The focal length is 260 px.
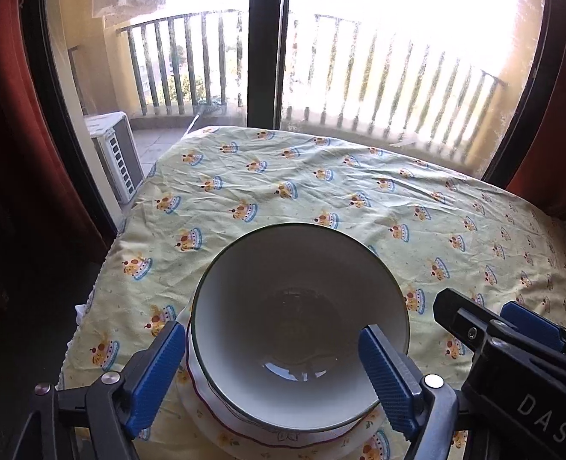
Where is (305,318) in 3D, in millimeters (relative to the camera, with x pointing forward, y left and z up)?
(176, -16, -61)

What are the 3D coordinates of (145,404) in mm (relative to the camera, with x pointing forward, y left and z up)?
(62, 44, -56)

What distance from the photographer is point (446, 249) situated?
362 mm

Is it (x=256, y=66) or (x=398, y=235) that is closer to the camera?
(x=398, y=235)

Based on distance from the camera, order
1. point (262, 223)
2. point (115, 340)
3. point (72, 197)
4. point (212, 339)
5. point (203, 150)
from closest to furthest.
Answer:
point (212, 339) → point (115, 340) → point (262, 223) → point (203, 150) → point (72, 197)

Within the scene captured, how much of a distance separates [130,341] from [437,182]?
1.957 feet

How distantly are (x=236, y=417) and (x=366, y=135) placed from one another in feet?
2.487

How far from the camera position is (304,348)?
16.6 centimetres

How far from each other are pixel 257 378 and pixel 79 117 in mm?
1225

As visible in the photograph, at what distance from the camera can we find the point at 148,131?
1.991 metres

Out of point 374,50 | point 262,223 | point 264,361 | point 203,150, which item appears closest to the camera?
point 264,361

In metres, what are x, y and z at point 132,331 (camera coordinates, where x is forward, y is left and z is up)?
(0.231, 0.160, -0.105)

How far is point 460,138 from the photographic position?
648mm

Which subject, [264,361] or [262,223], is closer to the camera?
[264,361]

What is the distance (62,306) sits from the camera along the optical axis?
31.59 inches

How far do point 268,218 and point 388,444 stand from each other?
31.7cm

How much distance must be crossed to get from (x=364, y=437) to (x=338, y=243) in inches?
6.36

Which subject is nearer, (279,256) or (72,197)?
(279,256)

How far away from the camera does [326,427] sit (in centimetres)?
10.3

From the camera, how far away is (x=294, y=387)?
0.141 meters

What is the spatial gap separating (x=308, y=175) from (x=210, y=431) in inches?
15.45

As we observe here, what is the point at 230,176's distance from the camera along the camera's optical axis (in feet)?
1.384

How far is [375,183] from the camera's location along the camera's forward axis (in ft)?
1.478
